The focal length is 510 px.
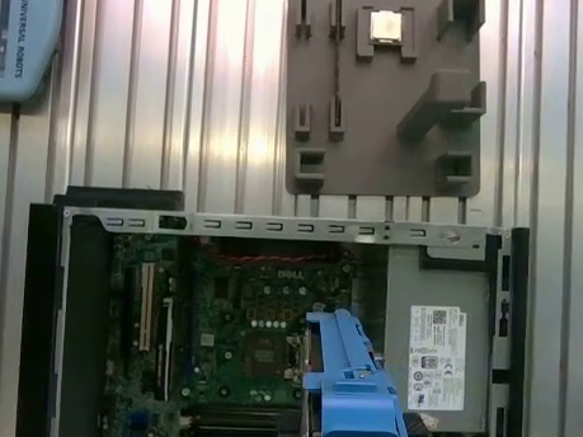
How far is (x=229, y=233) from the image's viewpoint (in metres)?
0.360

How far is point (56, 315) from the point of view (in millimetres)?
360

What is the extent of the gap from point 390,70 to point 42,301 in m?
0.399

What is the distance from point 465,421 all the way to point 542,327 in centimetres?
21.8

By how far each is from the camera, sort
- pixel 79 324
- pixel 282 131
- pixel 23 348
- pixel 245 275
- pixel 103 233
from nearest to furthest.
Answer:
pixel 23 348, pixel 79 324, pixel 103 233, pixel 245 275, pixel 282 131

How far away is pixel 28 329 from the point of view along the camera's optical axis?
354mm

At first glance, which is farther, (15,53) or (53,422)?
(15,53)

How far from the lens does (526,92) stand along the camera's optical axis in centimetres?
54.9

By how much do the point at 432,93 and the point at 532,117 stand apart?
20.9 cm

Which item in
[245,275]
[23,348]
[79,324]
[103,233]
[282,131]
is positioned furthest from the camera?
[282,131]

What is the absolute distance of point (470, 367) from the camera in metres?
0.368

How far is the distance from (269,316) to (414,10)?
357 mm

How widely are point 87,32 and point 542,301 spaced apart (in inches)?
22.44

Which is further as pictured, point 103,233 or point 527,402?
point 527,402

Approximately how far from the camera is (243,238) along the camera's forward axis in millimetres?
375

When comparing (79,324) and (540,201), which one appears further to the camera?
(540,201)

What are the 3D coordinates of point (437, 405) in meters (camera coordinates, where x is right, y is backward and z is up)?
(0.110, -0.365, -0.140)

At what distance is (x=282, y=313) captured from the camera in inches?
20.06

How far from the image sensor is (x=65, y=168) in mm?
542

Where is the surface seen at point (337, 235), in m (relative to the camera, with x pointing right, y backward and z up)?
(0.033, -0.362, -0.013)

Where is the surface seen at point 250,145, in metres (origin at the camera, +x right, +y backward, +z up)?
(-0.043, -0.543, 0.077)

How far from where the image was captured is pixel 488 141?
545 mm

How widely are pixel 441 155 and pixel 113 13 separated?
38.0cm
